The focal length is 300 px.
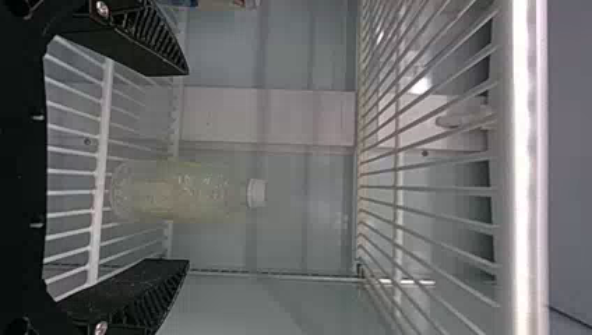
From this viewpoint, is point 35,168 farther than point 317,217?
No

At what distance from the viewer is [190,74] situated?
0.475 metres

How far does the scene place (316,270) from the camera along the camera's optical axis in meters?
0.462

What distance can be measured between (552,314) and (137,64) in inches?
17.57

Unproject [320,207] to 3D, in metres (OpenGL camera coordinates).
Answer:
(0.030, -0.063, -0.466)

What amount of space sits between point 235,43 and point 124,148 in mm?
232

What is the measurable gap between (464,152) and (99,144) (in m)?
0.470

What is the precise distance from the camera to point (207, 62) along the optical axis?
18.73 inches

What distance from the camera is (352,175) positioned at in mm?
468

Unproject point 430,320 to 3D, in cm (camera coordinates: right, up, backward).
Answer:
(8.5, -10.1, -19.7)

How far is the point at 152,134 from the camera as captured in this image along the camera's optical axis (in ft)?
1.488

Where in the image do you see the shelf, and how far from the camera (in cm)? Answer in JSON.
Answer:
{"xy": [99, 210], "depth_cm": 27.8}

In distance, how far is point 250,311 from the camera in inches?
12.00

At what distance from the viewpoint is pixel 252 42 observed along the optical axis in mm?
477

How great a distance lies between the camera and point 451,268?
0.455m

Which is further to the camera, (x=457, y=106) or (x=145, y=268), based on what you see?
(x=457, y=106)

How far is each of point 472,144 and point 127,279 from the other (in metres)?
0.466

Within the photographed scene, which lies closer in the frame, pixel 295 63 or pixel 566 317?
pixel 566 317
